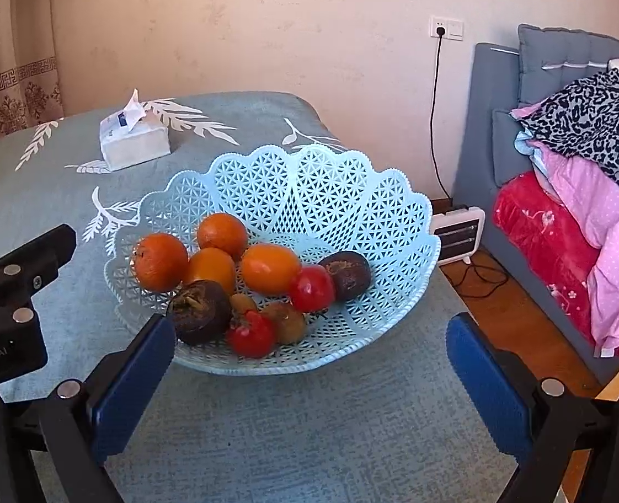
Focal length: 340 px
Is it the case that the small heater at (457,230) lies farther from the camera than the light blue lattice fruit basket at (339,181)?

yes

For this image, determine the depth of the spot at pixel (517,159). I need it in centimeters.

approximately 117.2 cm

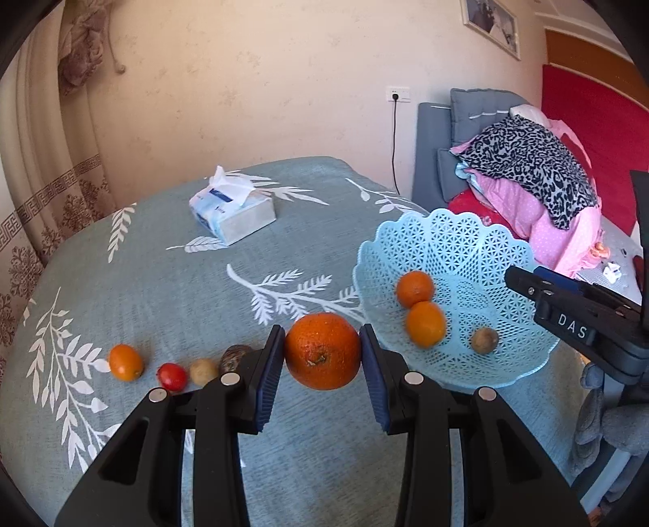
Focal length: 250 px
Is it the case that the red fruit at (172,376) lies farther from the camera than the light blue lattice basket at (446,218)?

no

For this image, determine the depth of the tissue box at (233,214). I need it in centimeters.

approximately 31.9 cm

